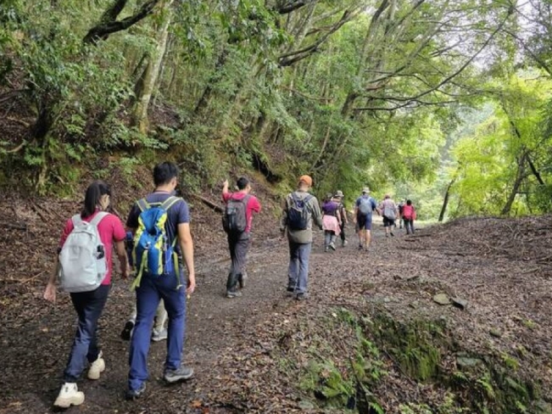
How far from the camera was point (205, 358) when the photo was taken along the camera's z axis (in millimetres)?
4392

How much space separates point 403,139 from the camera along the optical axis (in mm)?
28245

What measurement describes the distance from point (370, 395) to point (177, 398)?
244cm

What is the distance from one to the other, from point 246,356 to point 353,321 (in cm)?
218

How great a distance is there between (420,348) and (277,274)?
10.7ft

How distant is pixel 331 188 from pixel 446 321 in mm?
15958

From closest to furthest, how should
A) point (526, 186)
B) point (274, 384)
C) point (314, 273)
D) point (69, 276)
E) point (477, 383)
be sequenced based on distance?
point (69, 276) < point (274, 384) < point (477, 383) < point (314, 273) < point (526, 186)

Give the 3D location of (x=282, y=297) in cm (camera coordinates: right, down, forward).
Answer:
(11, 150, 669)

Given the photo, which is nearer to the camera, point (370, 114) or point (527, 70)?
point (527, 70)

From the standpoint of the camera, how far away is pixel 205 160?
44.7 ft

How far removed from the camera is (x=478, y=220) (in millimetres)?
17680

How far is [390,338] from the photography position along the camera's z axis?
610 cm

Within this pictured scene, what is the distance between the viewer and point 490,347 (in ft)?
21.3

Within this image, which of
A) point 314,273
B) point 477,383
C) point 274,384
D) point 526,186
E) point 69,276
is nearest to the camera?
point 69,276

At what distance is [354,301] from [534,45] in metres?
13.1

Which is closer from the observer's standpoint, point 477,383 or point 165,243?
point 165,243

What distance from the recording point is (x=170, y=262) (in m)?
3.56

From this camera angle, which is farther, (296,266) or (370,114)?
(370,114)

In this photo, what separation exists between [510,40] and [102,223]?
19.1 metres

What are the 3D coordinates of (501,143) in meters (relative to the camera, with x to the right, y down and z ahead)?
(14.32, -4.02, 26.35)

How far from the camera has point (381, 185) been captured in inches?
1202

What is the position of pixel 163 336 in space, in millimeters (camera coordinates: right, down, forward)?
(-1379, 1577, 4835)

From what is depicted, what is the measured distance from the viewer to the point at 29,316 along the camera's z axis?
573cm
